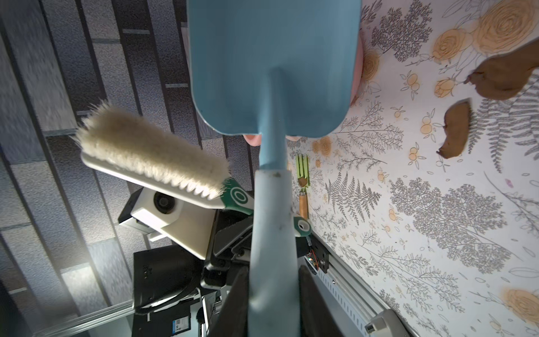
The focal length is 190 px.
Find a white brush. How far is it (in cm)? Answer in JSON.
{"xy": [128, 149], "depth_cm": 10.8}
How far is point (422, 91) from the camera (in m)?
0.228
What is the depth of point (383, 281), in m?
0.338
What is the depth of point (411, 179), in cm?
25.9
